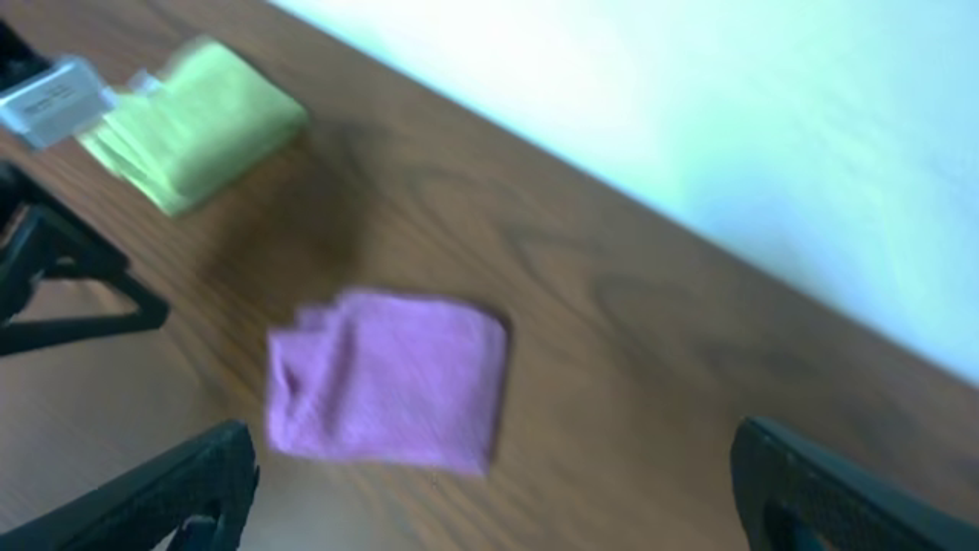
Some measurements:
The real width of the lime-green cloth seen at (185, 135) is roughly 15.2 centimetres.
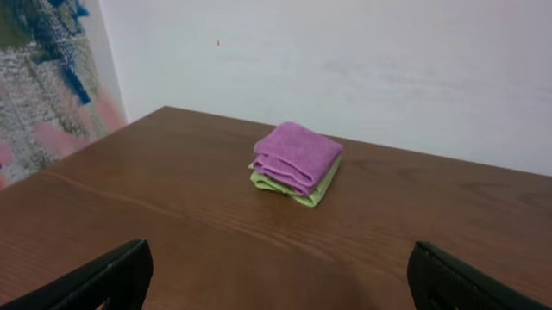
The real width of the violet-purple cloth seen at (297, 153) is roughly 11.8 centimetres.
